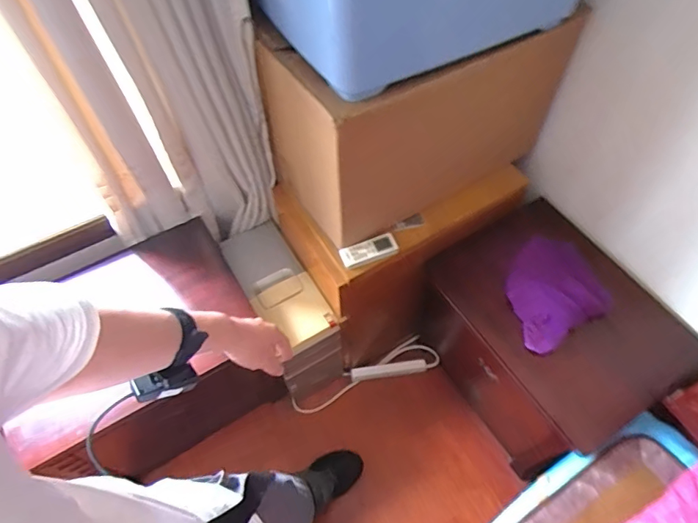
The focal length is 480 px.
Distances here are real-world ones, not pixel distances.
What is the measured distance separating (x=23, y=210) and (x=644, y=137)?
137.0 cm

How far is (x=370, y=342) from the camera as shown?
1.519 meters

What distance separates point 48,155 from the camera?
0.898 metres

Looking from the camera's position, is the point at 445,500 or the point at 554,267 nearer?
the point at 554,267

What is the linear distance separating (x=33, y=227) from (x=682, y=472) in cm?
140.0

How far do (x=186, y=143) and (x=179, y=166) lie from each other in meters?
0.055

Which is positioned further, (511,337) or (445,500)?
(445,500)

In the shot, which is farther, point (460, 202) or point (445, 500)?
point (445, 500)

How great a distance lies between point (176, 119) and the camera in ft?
3.528

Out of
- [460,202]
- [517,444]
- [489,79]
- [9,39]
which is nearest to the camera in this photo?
[9,39]

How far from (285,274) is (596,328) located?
2.660 ft

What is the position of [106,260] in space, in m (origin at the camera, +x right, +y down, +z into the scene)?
(-0.589, -0.004, 1.192)

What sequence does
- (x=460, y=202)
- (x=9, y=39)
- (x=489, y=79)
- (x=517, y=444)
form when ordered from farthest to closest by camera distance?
(x=517, y=444) → (x=460, y=202) → (x=489, y=79) → (x=9, y=39)

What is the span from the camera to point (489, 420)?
4.249ft

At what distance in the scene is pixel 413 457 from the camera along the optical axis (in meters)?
1.310

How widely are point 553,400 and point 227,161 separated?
101.5cm

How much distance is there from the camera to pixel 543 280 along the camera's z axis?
1.094 metres

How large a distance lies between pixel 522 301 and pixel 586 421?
35.7cm

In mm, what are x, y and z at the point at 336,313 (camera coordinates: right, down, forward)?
(-30, 128, 1184)

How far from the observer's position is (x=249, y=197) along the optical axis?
123.9 cm

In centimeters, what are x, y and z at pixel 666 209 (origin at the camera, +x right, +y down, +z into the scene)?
(74.9, -12.3, 109.7)

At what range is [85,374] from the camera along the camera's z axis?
1.454ft

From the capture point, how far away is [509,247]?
1.151m
